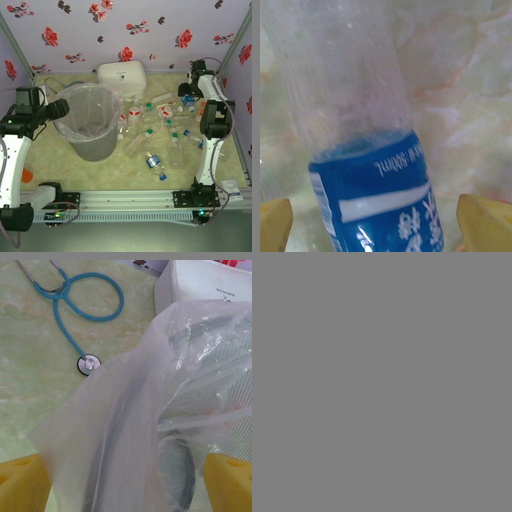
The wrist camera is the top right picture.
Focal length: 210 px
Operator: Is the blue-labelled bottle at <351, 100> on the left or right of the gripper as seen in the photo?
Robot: left
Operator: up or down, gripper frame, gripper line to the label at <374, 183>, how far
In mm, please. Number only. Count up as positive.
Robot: 13
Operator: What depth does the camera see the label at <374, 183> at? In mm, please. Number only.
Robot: 88
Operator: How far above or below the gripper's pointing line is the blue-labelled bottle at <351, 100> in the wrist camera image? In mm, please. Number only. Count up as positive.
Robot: 27
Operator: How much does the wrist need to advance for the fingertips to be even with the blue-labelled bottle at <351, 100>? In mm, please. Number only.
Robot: 72
